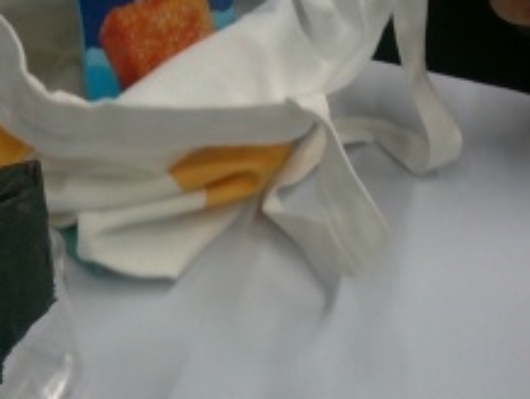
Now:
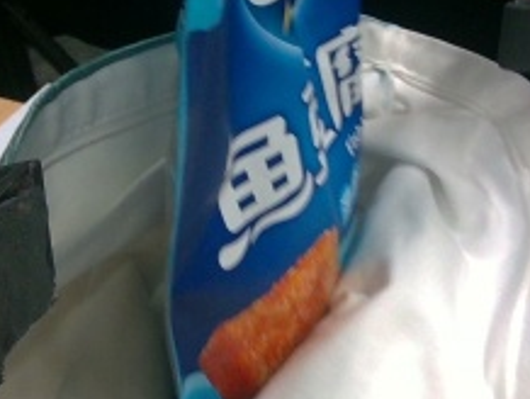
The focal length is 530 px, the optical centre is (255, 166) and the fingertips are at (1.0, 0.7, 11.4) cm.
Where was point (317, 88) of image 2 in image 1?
out of view
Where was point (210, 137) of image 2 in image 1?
out of view
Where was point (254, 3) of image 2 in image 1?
out of view
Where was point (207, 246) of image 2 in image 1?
out of view
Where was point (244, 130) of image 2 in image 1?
out of view
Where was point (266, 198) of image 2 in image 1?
out of view
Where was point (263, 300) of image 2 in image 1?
[143, 2]
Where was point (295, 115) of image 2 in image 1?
out of view
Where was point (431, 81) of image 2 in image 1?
out of view
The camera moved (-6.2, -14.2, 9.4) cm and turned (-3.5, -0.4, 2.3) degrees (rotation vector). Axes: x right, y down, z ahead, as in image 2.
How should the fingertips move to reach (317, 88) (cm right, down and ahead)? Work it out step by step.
In image 1: out of view, so can't triangulate
Estimated depth ~ 18.4 cm
Right of the camera = (x - centre x) * depth / focal length = (317 - 255) * 18.4 / 530 = 2.2 cm
Down from the camera = (y - centre y) * depth / focal length = (88 - 166) * 18.4 / 530 = -2.7 cm
From the fingertips = (right, down, depth) - fingertips = (2.2, -2.7, 18.4) - (1.0, 0.7, 11.4) = (1.2, -3.4, 7.0) cm
Would the fingertips close on that exact spot? no
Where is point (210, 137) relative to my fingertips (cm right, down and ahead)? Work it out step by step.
In image 1: out of view, so can't triangulate
Estimated depth ~ 13.0 cm
Right of the camera = (x - centre x) * depth / focal length = (210 - 255) * 13.0 / 530 = -1.1 cm
Down from the camera = (y - centre y) * depth / focal length = (137 - 166) * 13.0 / 530 = -0.7 cm
From the fingertips = (right, down, depth) - fingertips = (-1.1, -0.7, 13.0) - (1.0, 0.7, 11.4) = (-2.1, -1.4, 1.6) cm
Would the fingertips close on that exact spot? no
